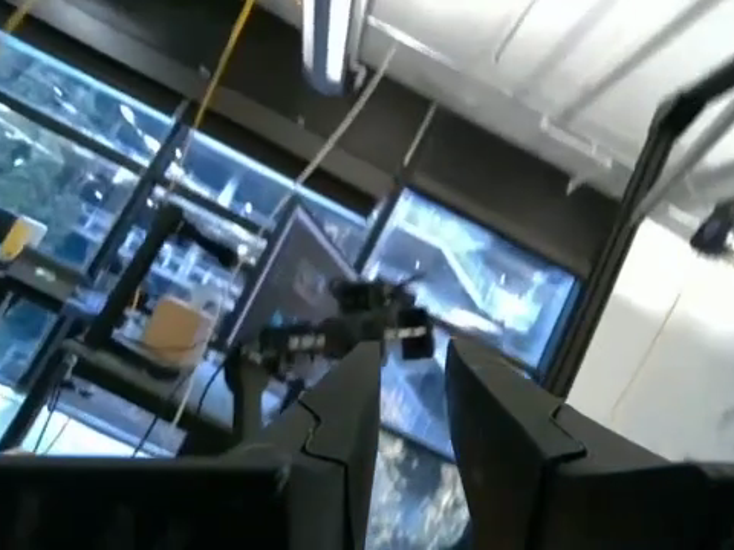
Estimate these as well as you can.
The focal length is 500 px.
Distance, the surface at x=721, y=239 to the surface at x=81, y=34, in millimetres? Approximately 3484mm
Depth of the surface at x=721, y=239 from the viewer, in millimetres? Approximately 2402mm
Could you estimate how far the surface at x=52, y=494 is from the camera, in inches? Approximately 1.4in
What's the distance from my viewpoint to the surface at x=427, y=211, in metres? Approximately 3.115m
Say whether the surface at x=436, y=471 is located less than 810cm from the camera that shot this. Yes
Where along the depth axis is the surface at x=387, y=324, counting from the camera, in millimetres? Approximately 632mm
